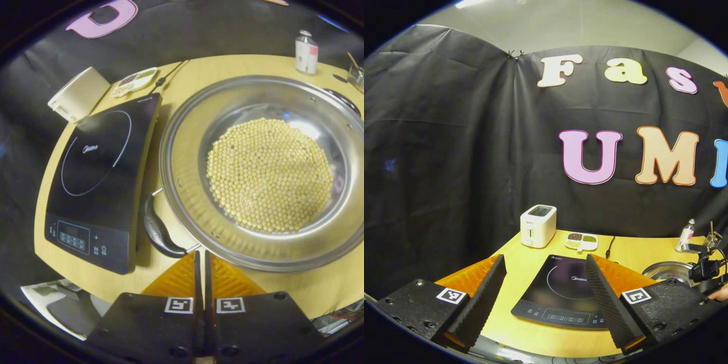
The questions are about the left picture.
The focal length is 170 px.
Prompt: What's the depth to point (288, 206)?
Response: About 17.3 cm.

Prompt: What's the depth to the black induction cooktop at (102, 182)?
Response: About 23.9 cm.

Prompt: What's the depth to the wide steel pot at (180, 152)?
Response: About 20.6 cm.

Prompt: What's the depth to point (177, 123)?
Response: About 20.4 cm.

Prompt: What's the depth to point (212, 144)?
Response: About 24.2 cm.

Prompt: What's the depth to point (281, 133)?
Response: About 20.8 cm.

